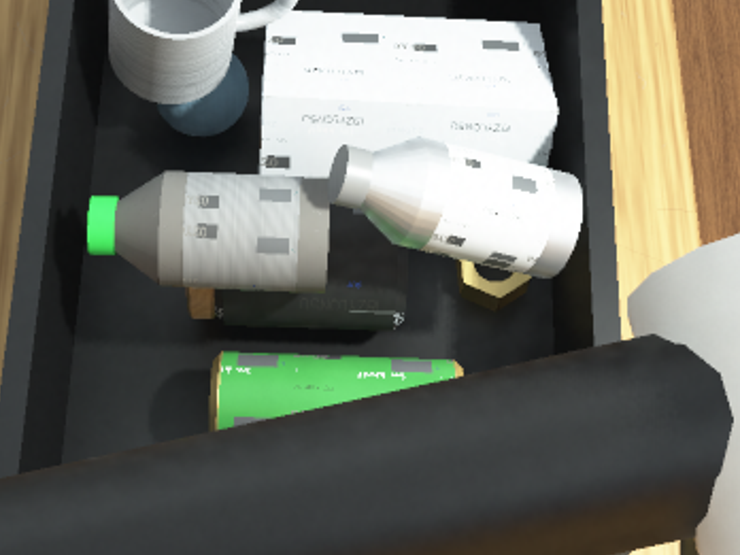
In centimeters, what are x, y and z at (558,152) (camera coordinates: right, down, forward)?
(10.8, -7.2, 88.4)

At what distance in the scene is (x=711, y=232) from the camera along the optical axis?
178.0 cm

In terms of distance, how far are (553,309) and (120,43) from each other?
28.7cm

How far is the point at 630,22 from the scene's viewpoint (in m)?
0.97

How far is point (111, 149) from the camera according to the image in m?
0.92

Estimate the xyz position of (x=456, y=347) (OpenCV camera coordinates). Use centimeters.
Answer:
(4.9, 4.0, 87.4)

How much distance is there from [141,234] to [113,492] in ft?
1.51

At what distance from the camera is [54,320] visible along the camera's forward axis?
0.80 meters

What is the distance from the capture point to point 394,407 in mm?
310

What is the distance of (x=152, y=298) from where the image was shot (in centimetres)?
87.7

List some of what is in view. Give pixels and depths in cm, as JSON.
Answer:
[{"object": "bottle", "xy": [220, 230], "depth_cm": 75.2}, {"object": "box", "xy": [400, 88], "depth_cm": 82.6}]

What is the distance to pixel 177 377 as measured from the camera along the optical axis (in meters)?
0.86

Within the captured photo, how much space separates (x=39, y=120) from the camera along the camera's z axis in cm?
78.9
